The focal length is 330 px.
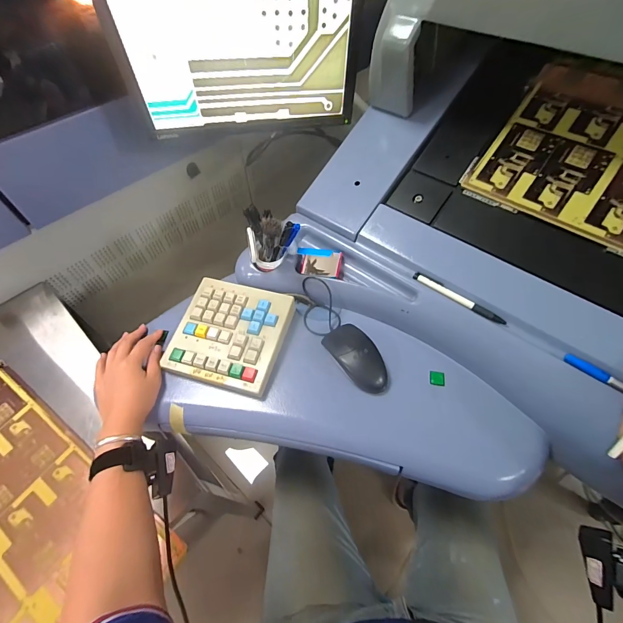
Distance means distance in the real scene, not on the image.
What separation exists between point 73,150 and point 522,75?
0.794 metres

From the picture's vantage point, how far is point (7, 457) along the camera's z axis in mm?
529

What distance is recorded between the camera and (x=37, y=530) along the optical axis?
474mm

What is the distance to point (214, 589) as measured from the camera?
0.914 metres

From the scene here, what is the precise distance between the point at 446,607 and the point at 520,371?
379 mm

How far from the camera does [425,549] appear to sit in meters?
0.589

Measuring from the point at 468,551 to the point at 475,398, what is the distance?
29.3cm

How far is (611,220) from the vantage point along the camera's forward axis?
430mm

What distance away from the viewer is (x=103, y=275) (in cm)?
86.0

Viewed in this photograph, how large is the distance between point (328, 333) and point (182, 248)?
67.4 cm

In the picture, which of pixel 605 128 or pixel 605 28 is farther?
pixel 605 28

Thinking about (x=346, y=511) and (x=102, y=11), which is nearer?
(x=102, y=11)

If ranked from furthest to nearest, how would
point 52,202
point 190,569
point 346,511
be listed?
1. point 346,511
2. point 190,569
3. point 52,202

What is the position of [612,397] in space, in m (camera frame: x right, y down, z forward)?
(0.347, 0.099, 0.382)

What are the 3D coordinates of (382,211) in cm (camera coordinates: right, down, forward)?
(11.3, -15.9, 52.3)

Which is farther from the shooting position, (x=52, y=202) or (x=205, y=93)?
(x=52, y=202)

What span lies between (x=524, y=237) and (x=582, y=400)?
225 mm

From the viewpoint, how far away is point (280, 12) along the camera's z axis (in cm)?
48.2

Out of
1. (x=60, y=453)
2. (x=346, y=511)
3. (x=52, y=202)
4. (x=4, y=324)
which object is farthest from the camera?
(x=346, y=511)

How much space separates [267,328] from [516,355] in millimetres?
342

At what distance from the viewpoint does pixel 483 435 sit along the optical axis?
0.455 meters

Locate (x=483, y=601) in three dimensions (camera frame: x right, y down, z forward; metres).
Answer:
(0.262, 0.442, 0.504)

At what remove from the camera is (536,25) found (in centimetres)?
62.5
